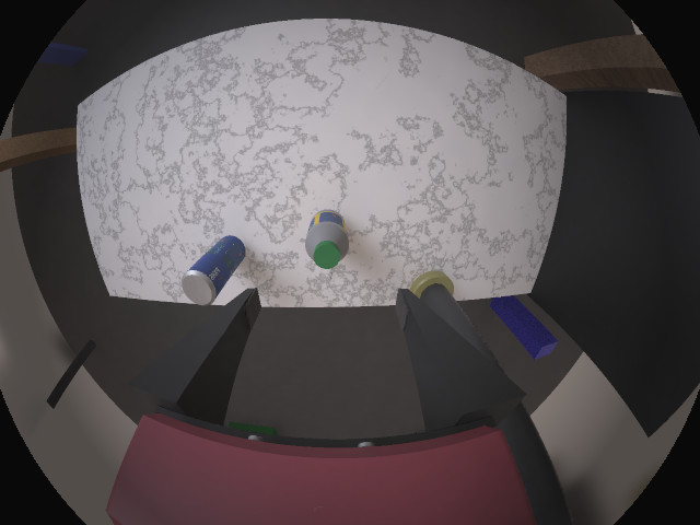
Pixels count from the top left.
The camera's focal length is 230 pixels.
**Tell me how far it is between the bottle at x=327, y=238 and the can at x=213, y=270. Use inches. A rough figure will do. Write numbers in words.**
Six inches.

**Taking 20 inches as the threshold, is the bottle at x=327, y=238 beyond it from the camera? (yes/no)**
No.

**Give me the depth of the surface at x=230, y=185. Use inches. A rough figure will do. Write numbers in words.**
Thirteen inches.

**What's the z-distance of the can at x=213, y=270 from the camera, in inches? A rough figure will do. Write numbers in words.**
Ten inches.

**Between the surface at x=315, y=376 and the surface at x=238, y=120, which is further from where the shot was taken?**
The surface at x=315, y=376.

**How much distance separates the camera from the surface at x=574, y=254, in inches? A rough figure will do. Write numbers in words.**
Thirteen inches.

**What's the z-distance of the surface at x=117, y=323 from the camera, in inches? A rough figure will do. Write numbers in words.**
Fifty-four inches.

